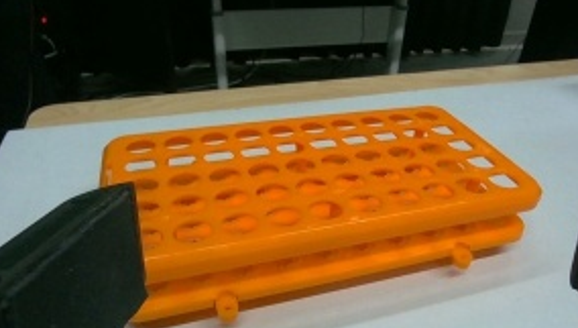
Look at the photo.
What's the distance to the orange tube rack at pixel (x=316, y=200) from the camera position? [m] Number only.
0.24
How far away does point (x=194, y=51) sit from the point where this was shot? [m] Number only.
2.15
What distance separates point (x=188, y=80) from the camera? [m] Number only.
2.10
